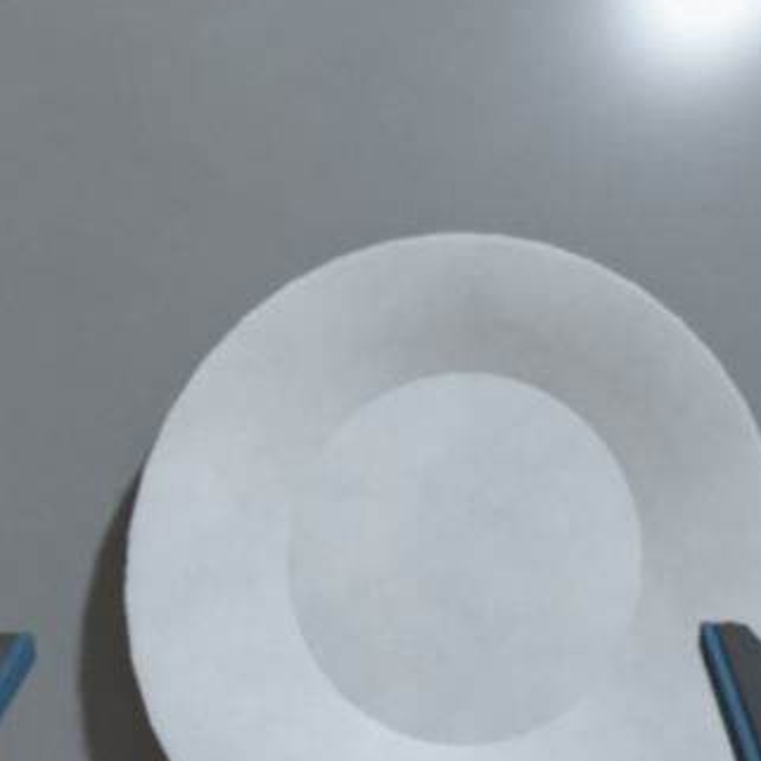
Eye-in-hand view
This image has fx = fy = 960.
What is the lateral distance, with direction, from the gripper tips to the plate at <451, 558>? right by 7 mm
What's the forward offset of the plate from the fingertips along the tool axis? roughly 136 mm
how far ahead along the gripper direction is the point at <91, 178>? roughly 196 mm
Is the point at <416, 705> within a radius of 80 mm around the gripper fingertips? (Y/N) N
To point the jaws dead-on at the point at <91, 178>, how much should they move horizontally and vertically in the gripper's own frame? left by 105 mm / up by 15 mm
